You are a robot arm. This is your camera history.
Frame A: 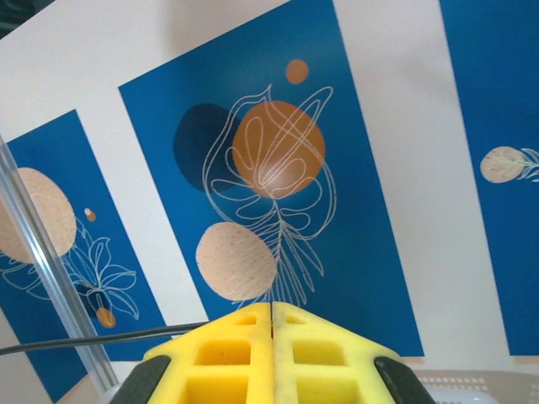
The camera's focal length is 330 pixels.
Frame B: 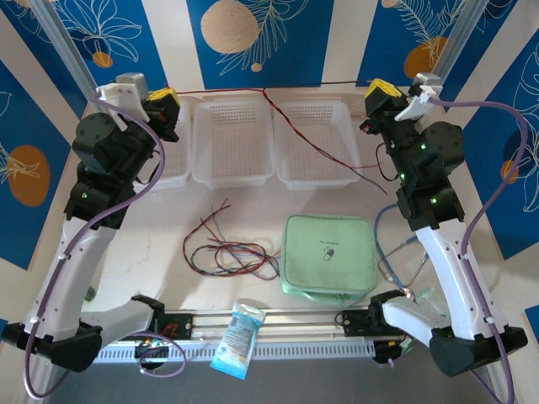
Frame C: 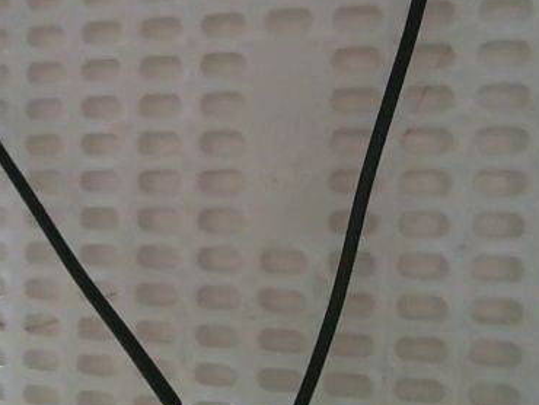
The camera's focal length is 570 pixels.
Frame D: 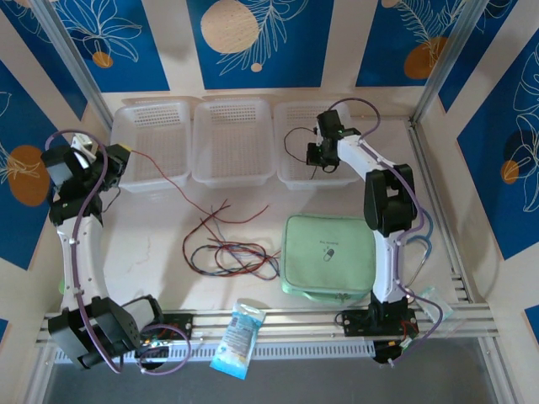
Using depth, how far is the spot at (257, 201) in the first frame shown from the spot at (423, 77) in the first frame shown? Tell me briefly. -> Straight line: 0.319 metres.
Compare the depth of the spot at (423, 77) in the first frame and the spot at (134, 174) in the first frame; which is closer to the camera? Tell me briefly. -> The spot at (423, 77) in the first frame is closer.
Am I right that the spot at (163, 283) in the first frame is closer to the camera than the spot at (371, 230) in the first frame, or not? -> no
